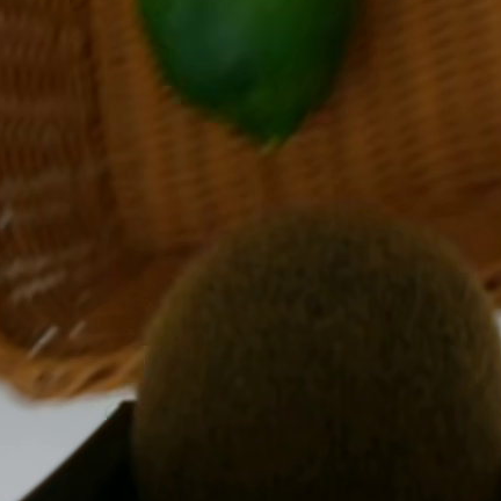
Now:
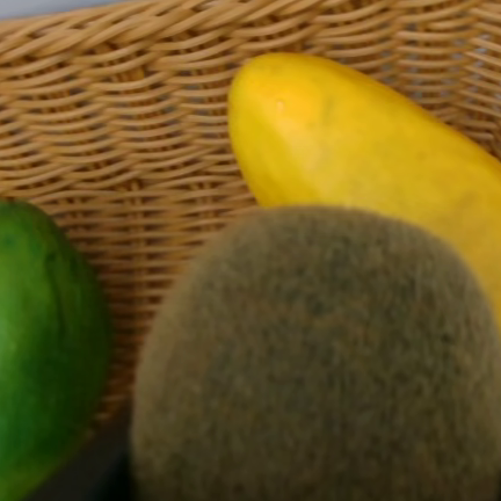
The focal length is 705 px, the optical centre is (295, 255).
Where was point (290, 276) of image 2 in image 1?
moved
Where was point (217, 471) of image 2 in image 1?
moved
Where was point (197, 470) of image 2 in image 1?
moved
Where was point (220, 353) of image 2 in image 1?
moved
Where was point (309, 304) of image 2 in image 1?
moved
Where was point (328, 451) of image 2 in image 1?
moved
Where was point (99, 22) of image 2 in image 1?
out of view
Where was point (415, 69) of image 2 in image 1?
out of view
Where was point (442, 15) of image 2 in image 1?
out of view
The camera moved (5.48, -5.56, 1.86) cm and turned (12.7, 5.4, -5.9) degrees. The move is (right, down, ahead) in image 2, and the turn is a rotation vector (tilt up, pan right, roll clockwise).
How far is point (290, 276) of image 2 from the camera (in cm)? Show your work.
Match in image 1: it moved, so can't triangulate
Depth ≈ 10.7 cm
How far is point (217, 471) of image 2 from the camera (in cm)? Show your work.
Match in image 1: it moved, so can't triangulate
Depth ≈ 10.1 cm
